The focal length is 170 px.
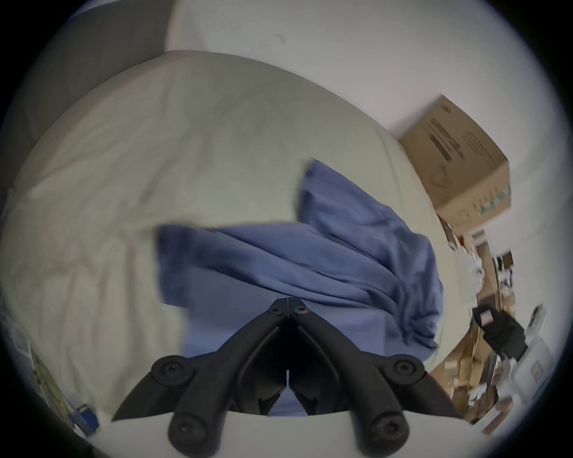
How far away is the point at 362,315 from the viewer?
19.5 centimetres

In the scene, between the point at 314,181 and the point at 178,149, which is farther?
the point at 314,181

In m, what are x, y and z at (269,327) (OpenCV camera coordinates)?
(-0.008, 0.048, 0.074)

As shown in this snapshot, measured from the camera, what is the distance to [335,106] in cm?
53.4

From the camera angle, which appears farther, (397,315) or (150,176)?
(397,315)

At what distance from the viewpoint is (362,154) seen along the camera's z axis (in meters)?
0.41

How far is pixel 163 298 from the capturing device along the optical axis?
0.398 ft

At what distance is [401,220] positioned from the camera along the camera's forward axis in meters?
0.33

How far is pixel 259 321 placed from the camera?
7.8 cm

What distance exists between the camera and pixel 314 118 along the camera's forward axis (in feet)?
1.27

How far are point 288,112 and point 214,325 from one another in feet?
1.42

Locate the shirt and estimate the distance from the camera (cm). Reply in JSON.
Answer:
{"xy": [310, 264], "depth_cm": 20.4}

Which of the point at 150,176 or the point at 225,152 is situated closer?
the point at 150,176

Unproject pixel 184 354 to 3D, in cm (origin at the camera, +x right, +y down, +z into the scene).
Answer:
(-9.3, 11.4, 10.9)

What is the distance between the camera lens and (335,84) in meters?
0.66

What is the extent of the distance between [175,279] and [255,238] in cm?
9.4

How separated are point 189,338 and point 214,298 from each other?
0.05 m

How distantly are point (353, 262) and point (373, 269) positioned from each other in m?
0.04
